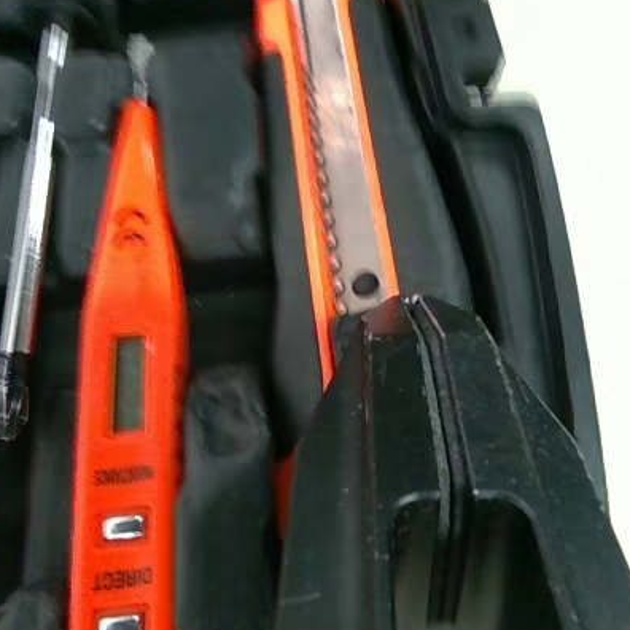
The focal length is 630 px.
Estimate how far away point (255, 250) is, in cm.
12.0
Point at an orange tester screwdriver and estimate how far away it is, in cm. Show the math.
Location: (132, 360)
Opposite edges: (79, 350), (186, 354)
Size in pixels = sqrt((186 - 79)**2 + (354 - 350)**2) = 107 px
True size ~ 1.8 cm
Distance = focal length * true size / size in pixels = 630 * 1.8 / 107 = 10.6 cm
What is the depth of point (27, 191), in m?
0.121
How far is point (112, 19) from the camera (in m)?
0.144
